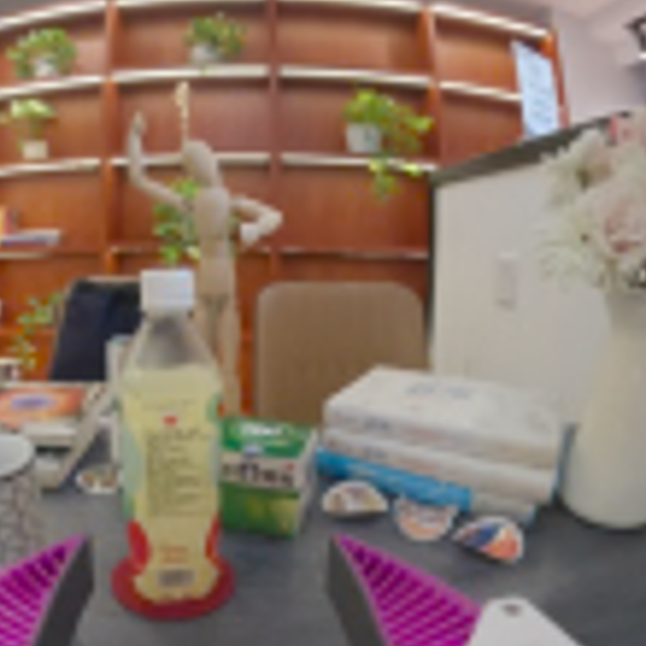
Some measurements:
Query: I want to know how far the small green box at column 267, row 472 is from the camera. (Unit: centimetres)
Result: I'd say 38.0 centimetres.
Query: I need the actual distance from the small green box at column 267, row 472 to the surface at column 531, row 79, not the on-screen one. (Unit: centimetres)
Result: 88.8 centimetres or so.
Query: which of the surface at column 325, row 96 and the surface at column 372, row 314 does the camera see from farther away
Result: The surface at column 325, row 96, it's more distant.
Query: How far is the surface at column 461, row 261 from the surface at column 67, row 320 (centimetres)?
Result: I get 95.4 centimetres.
Query: What is the depth value of the surface at column 2, row 2 (centimetres)?
Result: The depth is 194.8 centimetres.
Query: How far apart, point to point, are the surface at column 2, row 2 and the surface at column 372, row 314 (centimetres)?
Result: Close to 257.2 centimetres.
Query: Distance from camera to the surface at column 67, row 320: does it exceed 70 centimetres? Write 1 for yes and 0 for no.
Result: 1
